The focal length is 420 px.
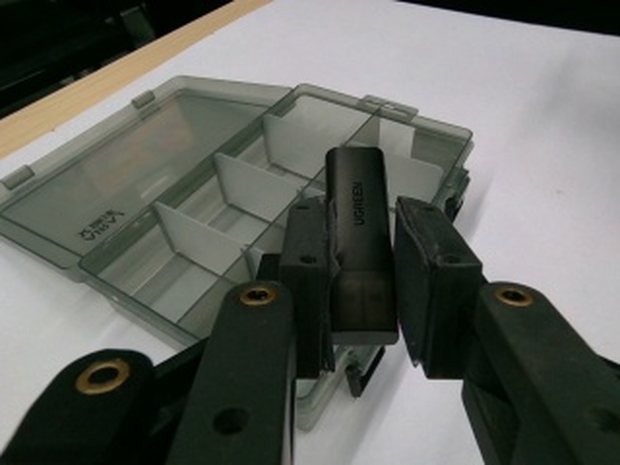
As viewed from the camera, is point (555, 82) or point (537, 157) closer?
point (537, 157)

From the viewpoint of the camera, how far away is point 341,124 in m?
0.30

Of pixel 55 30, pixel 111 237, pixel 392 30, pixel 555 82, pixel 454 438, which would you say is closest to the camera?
pixel 454 438

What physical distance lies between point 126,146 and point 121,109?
0.04m

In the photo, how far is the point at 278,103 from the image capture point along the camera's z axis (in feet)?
0.95

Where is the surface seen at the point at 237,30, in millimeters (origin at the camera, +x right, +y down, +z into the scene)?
(-82, -229, 480)

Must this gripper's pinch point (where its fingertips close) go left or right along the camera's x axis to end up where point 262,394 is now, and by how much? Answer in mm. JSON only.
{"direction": "left", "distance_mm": 22}

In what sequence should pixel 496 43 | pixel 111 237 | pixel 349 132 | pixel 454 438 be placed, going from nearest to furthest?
pixel 454 438
pixel 111 237
pixel 349 132
pixel 496 43

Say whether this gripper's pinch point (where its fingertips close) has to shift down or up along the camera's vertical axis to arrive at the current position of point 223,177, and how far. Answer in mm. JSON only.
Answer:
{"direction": "up", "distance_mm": 36}

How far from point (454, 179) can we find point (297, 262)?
0.18m

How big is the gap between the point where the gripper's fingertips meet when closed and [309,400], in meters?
0.08

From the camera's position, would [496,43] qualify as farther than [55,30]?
No

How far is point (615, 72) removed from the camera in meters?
0.38

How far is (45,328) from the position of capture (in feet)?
0.75

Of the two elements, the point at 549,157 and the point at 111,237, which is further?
the point at 549,157

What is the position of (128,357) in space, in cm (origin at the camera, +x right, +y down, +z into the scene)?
(-2.7, 1.9, 6.5)

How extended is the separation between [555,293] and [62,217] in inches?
11.81

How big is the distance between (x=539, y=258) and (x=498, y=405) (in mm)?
201

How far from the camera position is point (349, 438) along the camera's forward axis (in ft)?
0.59

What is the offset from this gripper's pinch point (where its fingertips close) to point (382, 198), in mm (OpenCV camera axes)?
(3, -11, 1)

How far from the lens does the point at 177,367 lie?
2.78 inches

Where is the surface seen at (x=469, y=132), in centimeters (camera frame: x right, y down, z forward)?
(9.9, -6.2, 25.4)

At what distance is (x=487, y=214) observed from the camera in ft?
0.87

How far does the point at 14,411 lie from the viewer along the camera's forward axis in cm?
19.8

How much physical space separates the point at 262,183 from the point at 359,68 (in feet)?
0.72

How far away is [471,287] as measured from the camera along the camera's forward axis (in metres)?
0.08
